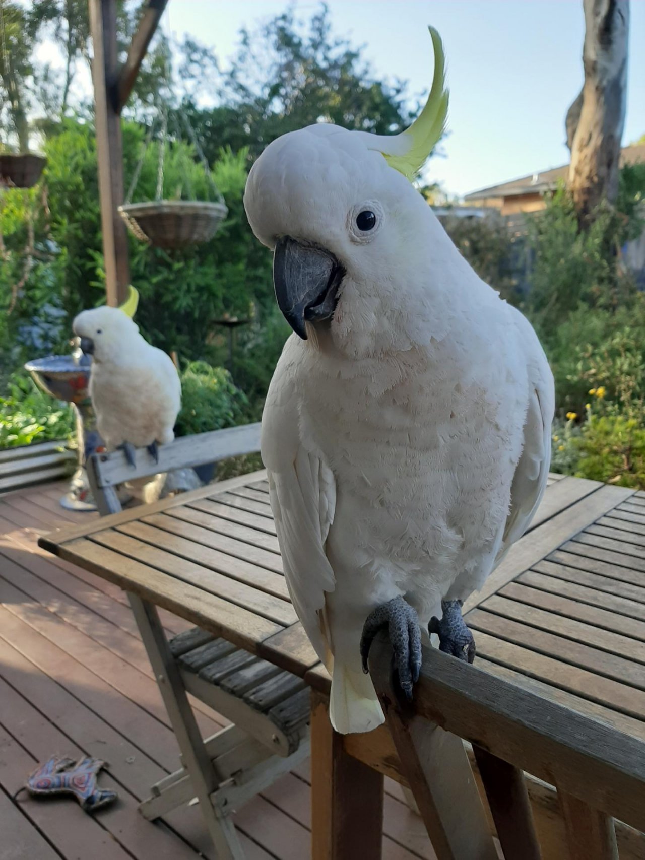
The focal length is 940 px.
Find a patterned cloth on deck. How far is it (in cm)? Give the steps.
Location: (71, 781)
Edges: (32, 773), (115, 791)
Span in pixels = sqrt((115 - 32)**2 + (791 - 773)**2) = 85 px
Physical span ~ 20.0 cm
Depth = focal length * physical span / span in pixels = 940 * 20.0 / 85 = 221.2 cm
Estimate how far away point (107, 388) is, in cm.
309.3
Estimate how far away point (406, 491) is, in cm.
133.8
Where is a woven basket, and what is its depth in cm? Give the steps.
Location: (173, 221)
Edges: (125, 221), (222, 219)
Span in pixels = sqrt((222 - 125)**2 + (221 - 219)**2) = 97 px
Physical span ~ 32.8 cm
Depth = focal length * physical span / span in pixels = 940 * 32.8 / 97 = 317.9 cm
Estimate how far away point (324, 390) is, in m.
1.311
